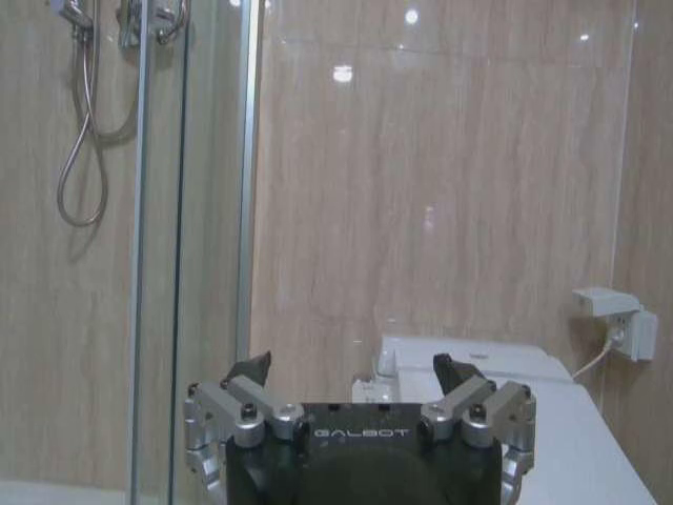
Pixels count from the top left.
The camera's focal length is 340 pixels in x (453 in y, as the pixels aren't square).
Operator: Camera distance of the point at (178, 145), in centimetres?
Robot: Looks like 60.8 cm.
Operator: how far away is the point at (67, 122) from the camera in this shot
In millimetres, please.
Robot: 1003 mm or so.
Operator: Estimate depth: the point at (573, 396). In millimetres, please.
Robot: It's 661 mm away.
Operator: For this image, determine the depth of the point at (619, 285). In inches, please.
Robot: I'd estimate 38.2 in.
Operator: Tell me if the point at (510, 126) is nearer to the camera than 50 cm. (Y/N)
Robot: N
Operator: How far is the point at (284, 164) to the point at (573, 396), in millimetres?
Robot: I get 820 mm.
